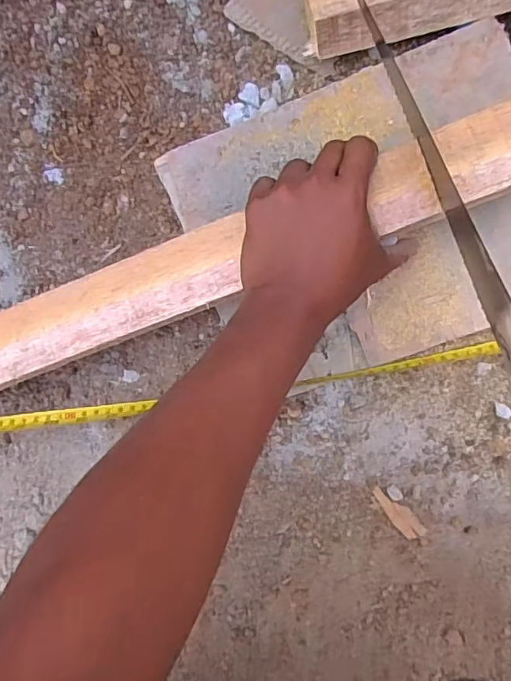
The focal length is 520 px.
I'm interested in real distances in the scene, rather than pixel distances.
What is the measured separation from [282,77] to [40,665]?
45.5 cm

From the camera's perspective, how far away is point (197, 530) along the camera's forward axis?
23.2 cm

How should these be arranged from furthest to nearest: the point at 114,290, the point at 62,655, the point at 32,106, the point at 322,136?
the point at 32,106 → the point at 322,136 → the point at 114,290 → the point at 62,655

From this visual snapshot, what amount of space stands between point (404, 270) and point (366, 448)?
163mm

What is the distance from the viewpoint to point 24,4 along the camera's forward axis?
0.490 metres

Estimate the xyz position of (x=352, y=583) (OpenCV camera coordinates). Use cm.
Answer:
(8.9, 22.2, 49.0)

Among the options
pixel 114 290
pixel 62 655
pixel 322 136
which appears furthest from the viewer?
pixel 322 136

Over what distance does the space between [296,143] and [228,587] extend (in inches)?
16.34

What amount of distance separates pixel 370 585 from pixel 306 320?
0.951 feet

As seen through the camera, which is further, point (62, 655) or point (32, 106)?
point (32, 106)

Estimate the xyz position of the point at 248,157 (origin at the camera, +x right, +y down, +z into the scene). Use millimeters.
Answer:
(-6, -165, 462)

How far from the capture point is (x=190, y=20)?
0.466 meters

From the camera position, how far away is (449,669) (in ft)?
1.577

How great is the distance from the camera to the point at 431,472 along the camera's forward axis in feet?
1.530

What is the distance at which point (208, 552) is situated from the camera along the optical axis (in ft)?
0.790

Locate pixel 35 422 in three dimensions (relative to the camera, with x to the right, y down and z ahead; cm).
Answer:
(-18.3, 6.7, 44.2)

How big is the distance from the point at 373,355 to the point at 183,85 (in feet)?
0.990

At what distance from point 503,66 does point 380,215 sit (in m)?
0.182

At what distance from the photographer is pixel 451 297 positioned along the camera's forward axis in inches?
17.23

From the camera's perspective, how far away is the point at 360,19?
15.71 inches

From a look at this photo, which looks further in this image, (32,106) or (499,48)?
(32,106)

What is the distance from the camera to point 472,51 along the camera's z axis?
0.414 m

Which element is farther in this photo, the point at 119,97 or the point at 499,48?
the point at 119,97
